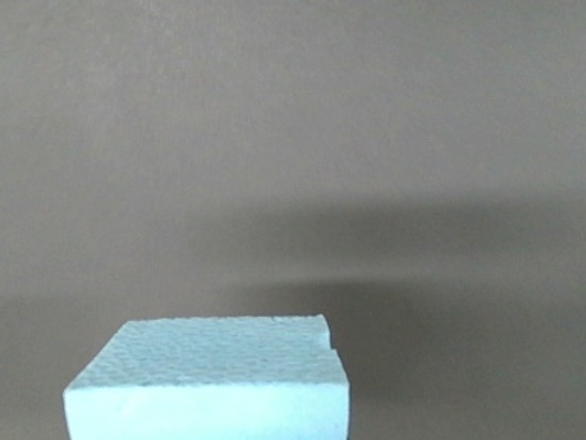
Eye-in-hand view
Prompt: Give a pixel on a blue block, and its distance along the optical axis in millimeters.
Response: (x=210, y=410), 112 millimeters

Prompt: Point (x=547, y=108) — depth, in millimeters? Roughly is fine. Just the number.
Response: 312

